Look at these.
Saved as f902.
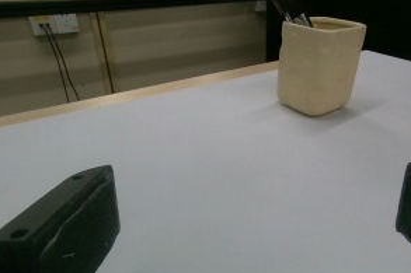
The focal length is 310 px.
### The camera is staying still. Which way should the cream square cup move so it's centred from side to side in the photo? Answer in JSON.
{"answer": "left"}

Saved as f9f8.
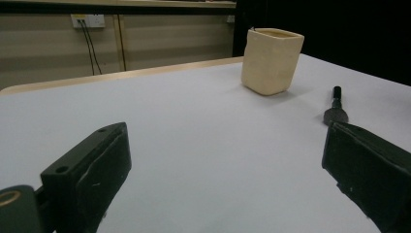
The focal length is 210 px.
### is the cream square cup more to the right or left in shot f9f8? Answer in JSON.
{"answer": "right"}

